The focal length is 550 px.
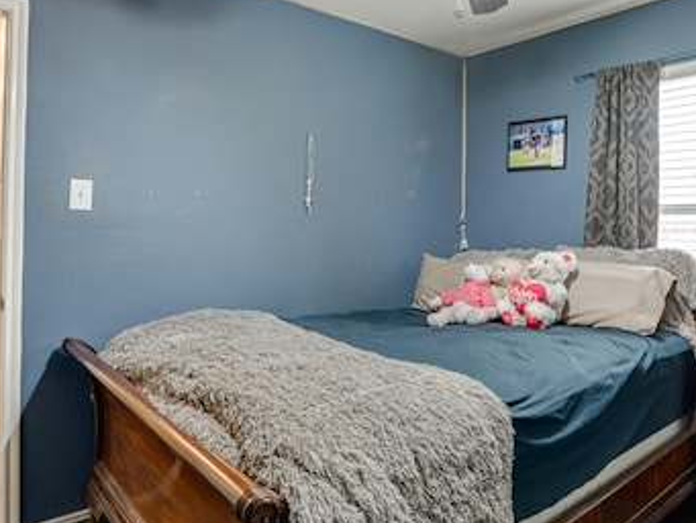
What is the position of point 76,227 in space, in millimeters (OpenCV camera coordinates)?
(-1096, -151, 2370)

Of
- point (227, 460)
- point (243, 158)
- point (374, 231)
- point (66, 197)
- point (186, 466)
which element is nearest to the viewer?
point (227, 460)

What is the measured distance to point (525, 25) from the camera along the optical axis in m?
3.13

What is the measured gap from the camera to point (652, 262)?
8.10ft

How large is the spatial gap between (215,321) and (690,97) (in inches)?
99.6

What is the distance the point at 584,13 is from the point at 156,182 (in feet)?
8.09

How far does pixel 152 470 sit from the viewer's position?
1.79 m

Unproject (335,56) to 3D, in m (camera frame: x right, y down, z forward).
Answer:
(-0.06, -1.18, 3.07)

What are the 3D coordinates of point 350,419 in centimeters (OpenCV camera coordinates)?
(1, 35, 127)

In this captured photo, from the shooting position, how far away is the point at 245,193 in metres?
2.80

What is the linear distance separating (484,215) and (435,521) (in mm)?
2668

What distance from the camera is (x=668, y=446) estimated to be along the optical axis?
2092 mm

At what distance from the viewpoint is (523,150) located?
3321 millimetres

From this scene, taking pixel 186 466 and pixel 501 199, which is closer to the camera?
pixel 186 466

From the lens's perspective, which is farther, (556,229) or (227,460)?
(556,229)

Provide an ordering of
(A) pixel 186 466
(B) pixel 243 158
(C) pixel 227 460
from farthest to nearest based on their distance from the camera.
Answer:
(B) pixel 243 158, (A) pixel 186 466, (C) pixel 227 460

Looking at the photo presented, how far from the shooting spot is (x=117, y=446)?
2127 millimetres

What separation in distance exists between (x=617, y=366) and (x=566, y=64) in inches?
79.5

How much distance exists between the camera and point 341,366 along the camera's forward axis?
1.62m

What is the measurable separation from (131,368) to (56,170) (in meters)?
0.91

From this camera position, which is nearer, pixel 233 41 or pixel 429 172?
pixel 233 41

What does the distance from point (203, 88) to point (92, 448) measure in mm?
1642

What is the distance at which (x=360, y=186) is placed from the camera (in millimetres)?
3225
